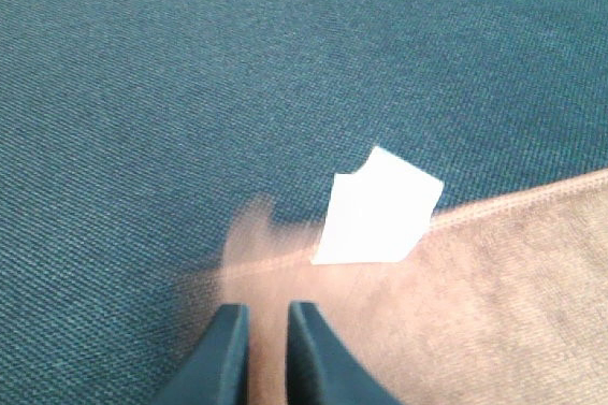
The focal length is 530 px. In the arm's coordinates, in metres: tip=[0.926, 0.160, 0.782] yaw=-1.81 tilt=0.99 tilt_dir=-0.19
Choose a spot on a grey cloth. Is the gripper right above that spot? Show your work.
Grey cloth: at (111, 107)
Where the gripper would land: (272, 396)
Error right in the image: about -0.067 m
Error up in the image: about 0.119 m
Image right, in the arm's axes = (cos(yaw), sin(yaw)) = (cos(-1.81), sin(-1.81)) = (-0.237, -0.972)
Image up, in the arm's axes = (-sin(yaw), cos(yaw)) = (0.972, -0.237)
Move = error right * image right + error up * image up = -0.067 * (-0.237, -0.972) + 0.119 * (0.972, -0.237) = (0.132, 0.037) m
New position = tip + move = (0.926, 0.160) + (0.132, 0.037) = (1.058, 0.197) m
Length of the move = sqrt(0.132^2 + 0.037^2) = 0.137 m
Lined up (within 0.02 m)? 0.137 >= 0.02, so no
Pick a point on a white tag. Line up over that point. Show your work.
White tag: at (373, 231)
Where the gripper would land: (272, 396)
Error right in the image: about 0.036 m
Error up in the image: about 0.054 m
Image right, in the arm's axes = (cos(yaw), sin(yaw)) = (cos(-1.81), sin(-1.81)) = (-0.237, -0.972)
Image up, in the arm's axes = (-sin(yaw), cos(yaw)) = (0.972, -0.237)
Move = error right * image right + error up * image up = 0.036 * (-0.237, -0.972) + 0.054 * (0.972, -0.237) = (0.044, -0.048) m
New position = tip + move = (0.926, 0.160) + (0.044, -0.048) = (0.970, 0.112) m
Length of the move = sqrt(0.044^2 + (-0.048)^2) = 0.065 m
Already lined up (within 0.02 m)? 0.065 >= 0.02, so no
